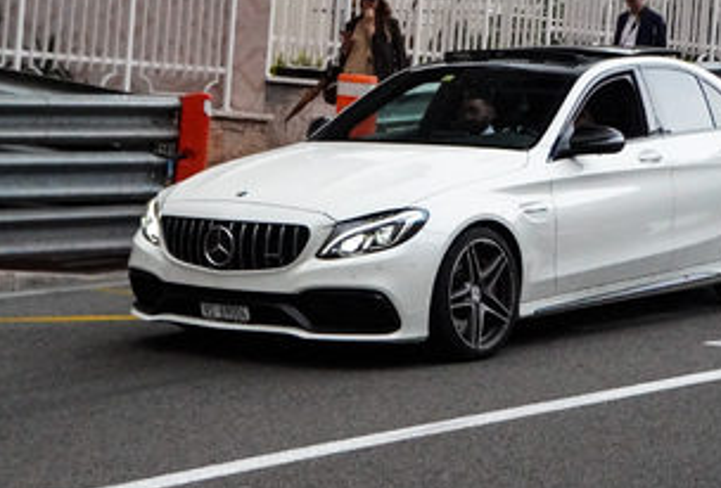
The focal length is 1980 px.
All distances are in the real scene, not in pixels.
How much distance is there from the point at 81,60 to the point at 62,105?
544 centimetres

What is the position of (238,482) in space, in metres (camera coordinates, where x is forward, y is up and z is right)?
(6.88, -0.82, -0.42)

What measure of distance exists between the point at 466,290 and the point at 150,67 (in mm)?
9748

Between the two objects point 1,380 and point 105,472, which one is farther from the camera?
point 1,380

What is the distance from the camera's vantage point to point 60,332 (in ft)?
33.4

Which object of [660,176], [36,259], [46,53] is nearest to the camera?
[660,176]

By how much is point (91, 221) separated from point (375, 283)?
4.19 m

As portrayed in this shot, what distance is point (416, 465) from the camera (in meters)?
7.20

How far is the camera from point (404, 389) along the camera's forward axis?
8.70 meters

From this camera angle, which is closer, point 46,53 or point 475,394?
point 475,394

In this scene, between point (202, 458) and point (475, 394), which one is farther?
point (475, 394)

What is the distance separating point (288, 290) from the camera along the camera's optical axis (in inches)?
353

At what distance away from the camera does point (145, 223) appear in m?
9.74

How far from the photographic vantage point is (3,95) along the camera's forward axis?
41.0 ft

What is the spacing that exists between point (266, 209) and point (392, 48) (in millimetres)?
7162

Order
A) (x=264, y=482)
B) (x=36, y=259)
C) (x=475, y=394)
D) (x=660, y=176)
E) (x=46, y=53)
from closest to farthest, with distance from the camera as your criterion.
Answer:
1. (x=264, y=482)
2. (x=475, y=394)
3. (x=660, y=176)
4. (x=36, y=259)
5. (x=46, y=53)

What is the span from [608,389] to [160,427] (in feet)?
6.97

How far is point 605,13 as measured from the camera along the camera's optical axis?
75.2ft

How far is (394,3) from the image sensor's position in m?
20.3

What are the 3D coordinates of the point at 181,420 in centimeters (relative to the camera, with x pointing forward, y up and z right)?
(791, -70, -71)

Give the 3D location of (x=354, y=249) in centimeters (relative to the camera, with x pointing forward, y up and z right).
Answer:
(892, -3, -3)

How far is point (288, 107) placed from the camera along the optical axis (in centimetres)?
1975

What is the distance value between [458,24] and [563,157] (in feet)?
36.2
